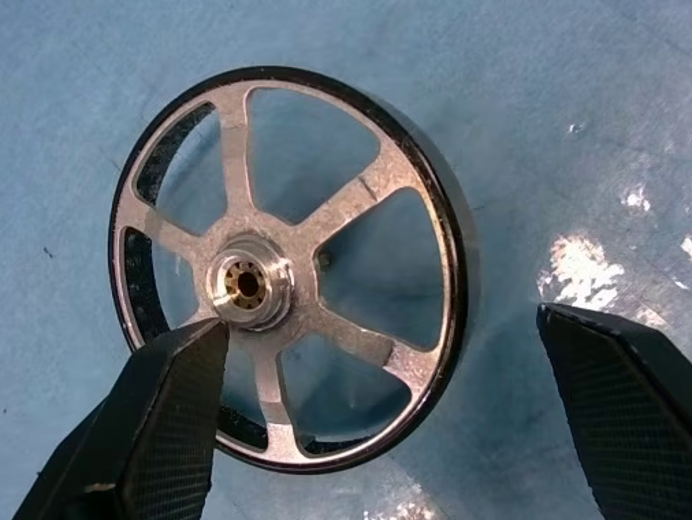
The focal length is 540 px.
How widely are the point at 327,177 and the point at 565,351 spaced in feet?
0.21

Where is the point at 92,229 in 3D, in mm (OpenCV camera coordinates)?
(-72, -9, 149)

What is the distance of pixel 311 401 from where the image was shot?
0.13 meters

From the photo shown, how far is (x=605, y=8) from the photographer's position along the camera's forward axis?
0.12m

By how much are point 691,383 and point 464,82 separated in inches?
3.17

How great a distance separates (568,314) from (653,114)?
5.0 cm

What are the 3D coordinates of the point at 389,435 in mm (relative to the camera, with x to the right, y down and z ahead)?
(9, 36, 109)

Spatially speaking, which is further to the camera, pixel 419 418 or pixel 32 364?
pixel 32 364

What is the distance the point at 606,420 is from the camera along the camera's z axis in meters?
0.08

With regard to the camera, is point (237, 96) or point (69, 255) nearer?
point (237, 96)

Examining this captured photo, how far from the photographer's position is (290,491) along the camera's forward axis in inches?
4.90

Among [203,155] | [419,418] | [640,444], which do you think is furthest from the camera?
[203,155]

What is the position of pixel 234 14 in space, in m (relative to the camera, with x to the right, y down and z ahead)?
(-0.030, -0.066, 0.143)

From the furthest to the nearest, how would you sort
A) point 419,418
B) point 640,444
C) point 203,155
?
point 203,155 → point 419,418 → point 640,444

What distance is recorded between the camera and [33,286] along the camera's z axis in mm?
154

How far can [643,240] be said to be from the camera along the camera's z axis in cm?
11.1

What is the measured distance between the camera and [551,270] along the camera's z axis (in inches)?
4.53

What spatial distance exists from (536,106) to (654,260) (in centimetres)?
4.1

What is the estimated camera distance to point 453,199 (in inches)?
3.84

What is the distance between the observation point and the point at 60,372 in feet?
0.49

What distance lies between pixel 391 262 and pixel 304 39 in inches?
2.45

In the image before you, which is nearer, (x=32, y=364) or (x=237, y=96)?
(x=237, y=96)
